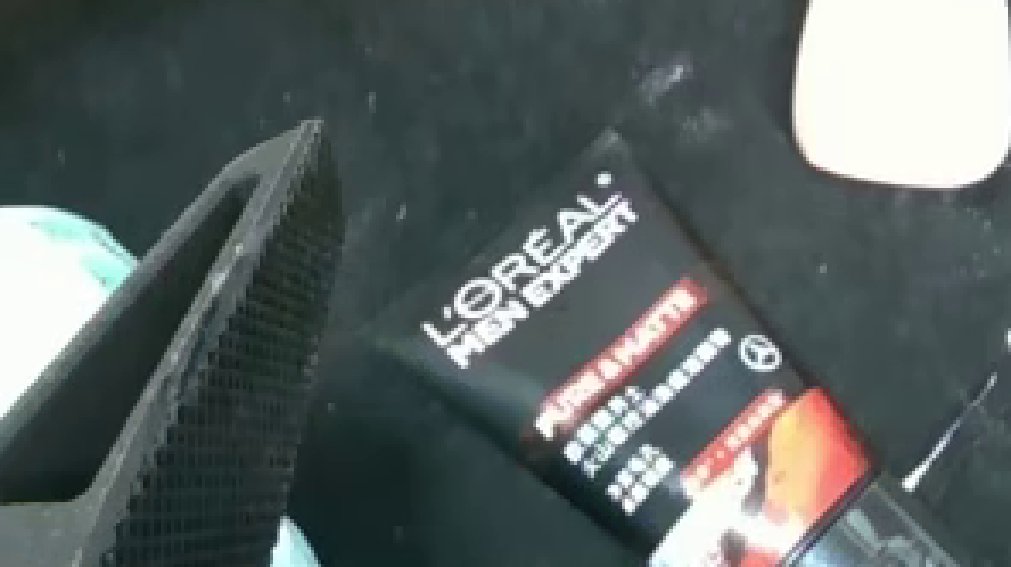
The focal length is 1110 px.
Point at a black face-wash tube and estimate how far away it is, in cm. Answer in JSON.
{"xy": [585, 339], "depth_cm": 23.8}
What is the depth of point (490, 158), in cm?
26.5
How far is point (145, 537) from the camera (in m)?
0.075
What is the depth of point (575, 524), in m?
0.245
